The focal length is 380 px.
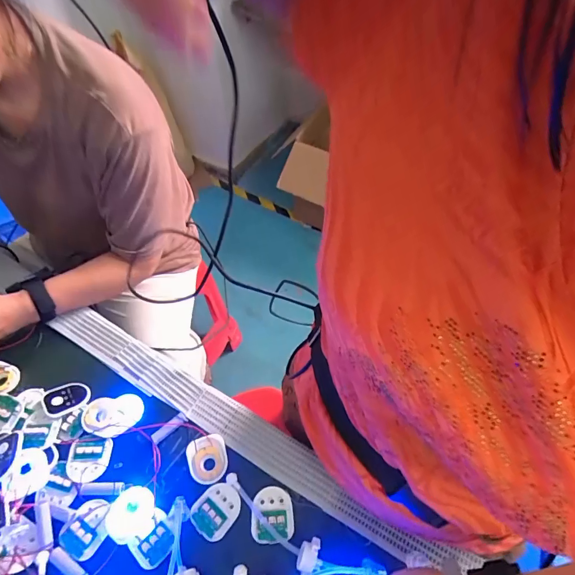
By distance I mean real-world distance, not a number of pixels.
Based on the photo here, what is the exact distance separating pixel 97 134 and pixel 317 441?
19.44 inches

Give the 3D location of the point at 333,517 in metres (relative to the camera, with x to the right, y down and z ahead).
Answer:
(0.056, 0.279, 0.461)

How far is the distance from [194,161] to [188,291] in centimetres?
131.1

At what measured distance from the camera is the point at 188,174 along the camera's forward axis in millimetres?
2050

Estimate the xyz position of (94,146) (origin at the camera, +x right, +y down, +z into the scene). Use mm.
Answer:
(-269, -196, 529)

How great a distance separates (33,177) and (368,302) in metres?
0.597

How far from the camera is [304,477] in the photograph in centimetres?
48.8

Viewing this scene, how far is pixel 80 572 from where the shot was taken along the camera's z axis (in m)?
0.424

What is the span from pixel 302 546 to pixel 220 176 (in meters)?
1.720

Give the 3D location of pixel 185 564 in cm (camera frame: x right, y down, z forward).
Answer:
(-11.5, 31.1, 42.7)

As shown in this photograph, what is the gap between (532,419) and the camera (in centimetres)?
18.9

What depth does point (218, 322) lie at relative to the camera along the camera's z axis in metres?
1.197

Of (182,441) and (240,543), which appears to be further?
(182,441)

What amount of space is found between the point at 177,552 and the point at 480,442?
382 millimetres

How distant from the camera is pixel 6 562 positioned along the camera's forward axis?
1.378 feet

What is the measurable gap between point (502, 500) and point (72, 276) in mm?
624

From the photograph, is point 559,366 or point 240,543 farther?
point 240,543

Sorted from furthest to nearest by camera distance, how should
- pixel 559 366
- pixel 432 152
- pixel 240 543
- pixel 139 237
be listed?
pixel 139 237, pixel 240 543, pixel 432 152, pixel 559 366

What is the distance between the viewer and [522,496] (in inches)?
7.99

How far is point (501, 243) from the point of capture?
0.599 feet

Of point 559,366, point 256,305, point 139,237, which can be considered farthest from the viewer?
point 256,305

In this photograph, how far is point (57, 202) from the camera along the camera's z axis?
0.617 metres

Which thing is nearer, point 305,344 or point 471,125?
point 471,125
